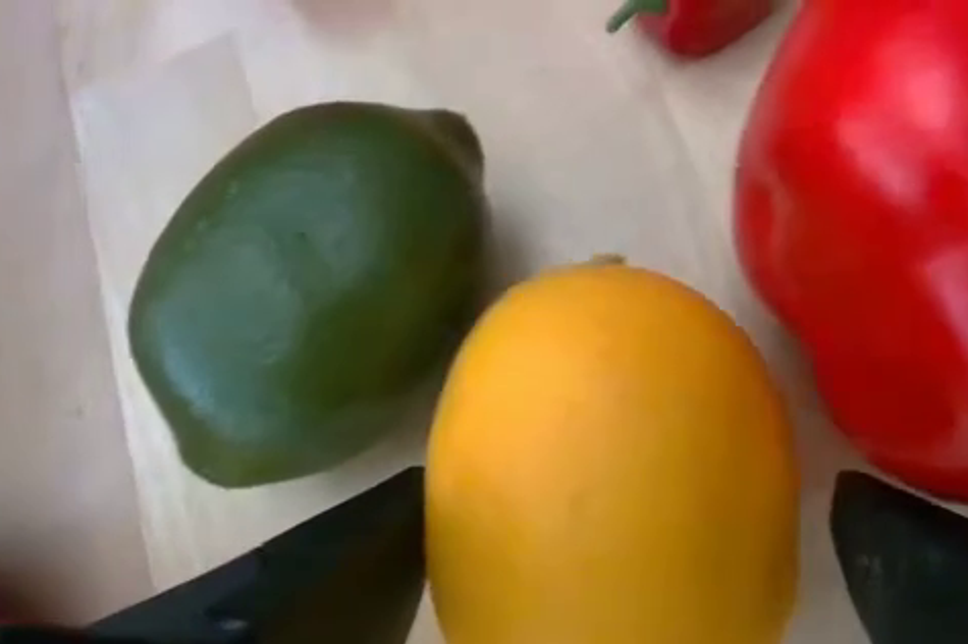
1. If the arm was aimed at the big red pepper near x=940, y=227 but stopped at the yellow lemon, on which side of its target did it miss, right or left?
left
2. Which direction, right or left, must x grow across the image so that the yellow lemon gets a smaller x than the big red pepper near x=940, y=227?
right
